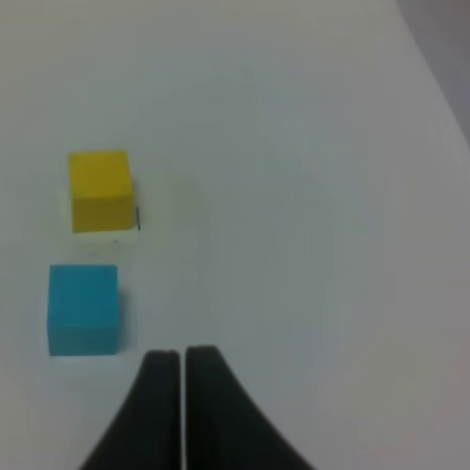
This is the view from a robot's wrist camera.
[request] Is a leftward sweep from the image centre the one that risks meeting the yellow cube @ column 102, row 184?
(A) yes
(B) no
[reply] A
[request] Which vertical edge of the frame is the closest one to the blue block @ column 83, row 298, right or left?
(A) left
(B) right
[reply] A
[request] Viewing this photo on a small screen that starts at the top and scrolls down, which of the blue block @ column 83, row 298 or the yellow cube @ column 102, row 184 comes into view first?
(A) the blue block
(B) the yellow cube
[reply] B
